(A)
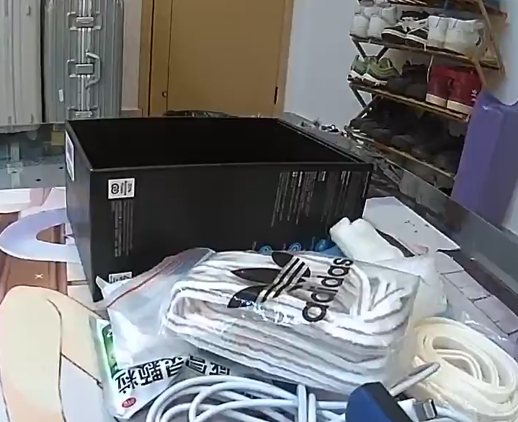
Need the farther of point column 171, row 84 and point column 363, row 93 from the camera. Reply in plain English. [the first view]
I'd go with point column 171, row 84.

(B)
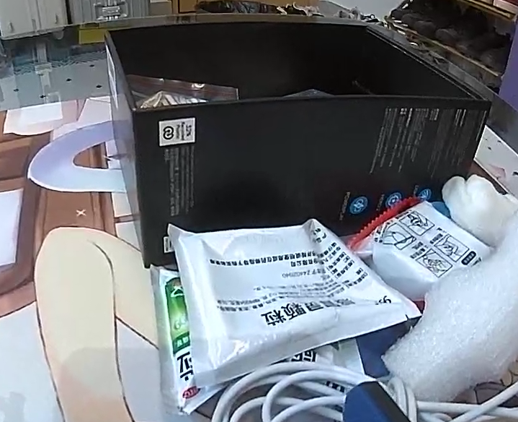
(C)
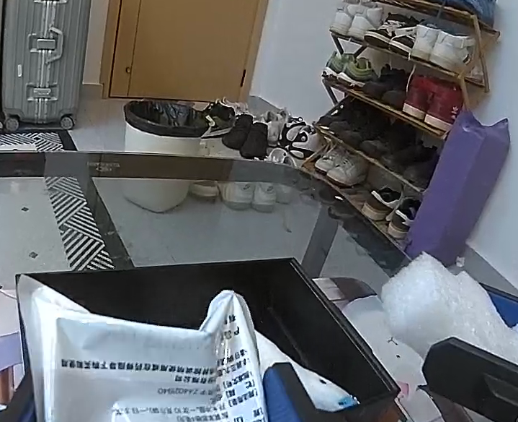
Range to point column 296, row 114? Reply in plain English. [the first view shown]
Roughly 2.8 m from the viewpoint.

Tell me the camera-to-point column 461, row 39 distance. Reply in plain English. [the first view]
About 1.4 m from the camera.

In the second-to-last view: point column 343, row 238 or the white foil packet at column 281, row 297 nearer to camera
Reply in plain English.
The white foil packet at column 281, row 297 is the nearer one.

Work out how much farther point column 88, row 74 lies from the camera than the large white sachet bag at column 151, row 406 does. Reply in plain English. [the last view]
Depth difference is 2.1 m.

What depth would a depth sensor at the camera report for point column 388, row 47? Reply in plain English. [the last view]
1.6 m, roughly.

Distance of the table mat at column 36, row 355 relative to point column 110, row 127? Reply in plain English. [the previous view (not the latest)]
The distance is about 0.2 m.

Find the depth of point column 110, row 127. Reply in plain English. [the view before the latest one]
It's roughly 0.3 m from the lens.

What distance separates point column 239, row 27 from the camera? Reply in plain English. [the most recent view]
2.6 m or so.

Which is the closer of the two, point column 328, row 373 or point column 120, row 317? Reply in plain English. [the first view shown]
Point column 328, row 373, it seems.

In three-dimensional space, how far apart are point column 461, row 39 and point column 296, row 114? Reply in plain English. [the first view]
Approximately 1.5 m.

